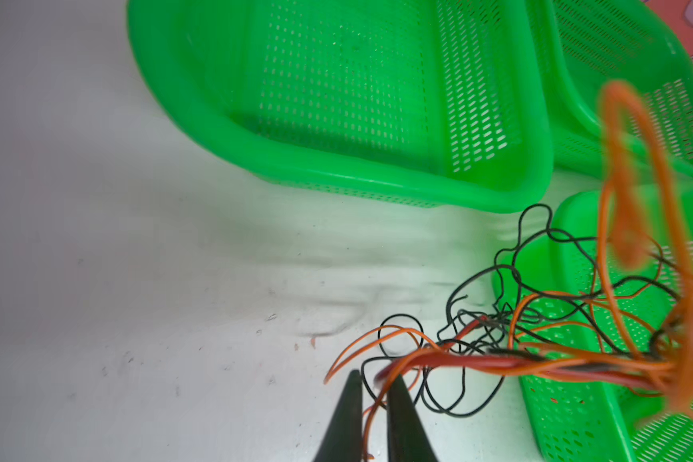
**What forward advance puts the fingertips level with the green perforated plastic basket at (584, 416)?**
Roughly 5.1 cm.

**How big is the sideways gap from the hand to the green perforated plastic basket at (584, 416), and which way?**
From here, 15.0 cm right.

